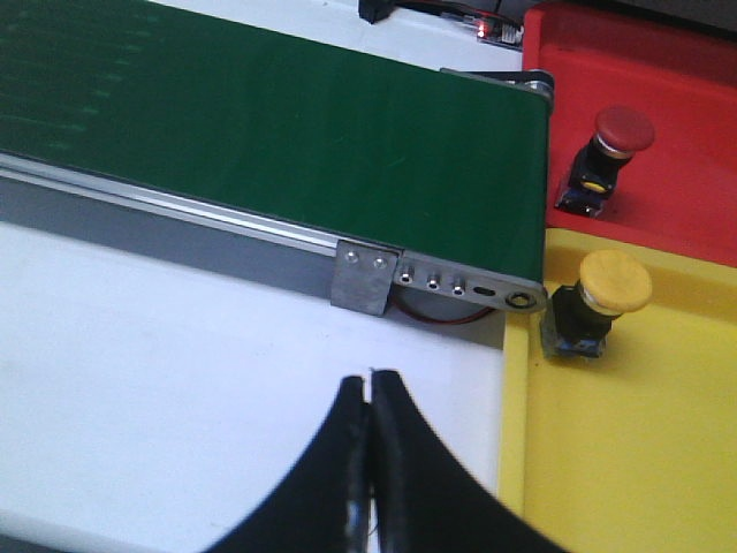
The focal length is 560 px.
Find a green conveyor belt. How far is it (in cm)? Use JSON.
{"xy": [308, 133], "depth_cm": 33.6}
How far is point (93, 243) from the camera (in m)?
0.36
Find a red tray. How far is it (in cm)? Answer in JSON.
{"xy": [674, 201], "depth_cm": 43.9}
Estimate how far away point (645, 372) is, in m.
0.35
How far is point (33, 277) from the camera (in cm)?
34.0
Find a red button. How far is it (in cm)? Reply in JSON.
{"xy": [625, 129], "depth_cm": 36.1}
